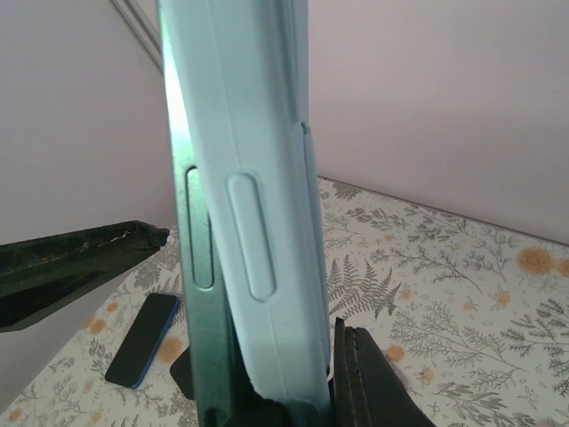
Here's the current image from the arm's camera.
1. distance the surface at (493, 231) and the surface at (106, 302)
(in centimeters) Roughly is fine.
Straight-line distance, the surface at (493, 231) to the surface at (106, 302): 66 cm.
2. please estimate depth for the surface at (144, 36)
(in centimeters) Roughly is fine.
The surface at (144, 36) lies at roughly 68 cm from the camera.
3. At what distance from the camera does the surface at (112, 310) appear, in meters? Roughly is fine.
Measured from the camera, the surface at (112, 310) is 0.70 m away.
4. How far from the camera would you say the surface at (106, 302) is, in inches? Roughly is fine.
The distance between the lens and the surface at (106, 302) is 28 in.
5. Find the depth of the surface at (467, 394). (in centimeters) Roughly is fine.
The distance between the lens and the surface at (467, 394) is 39 cm.
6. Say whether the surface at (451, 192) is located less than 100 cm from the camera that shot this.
yes
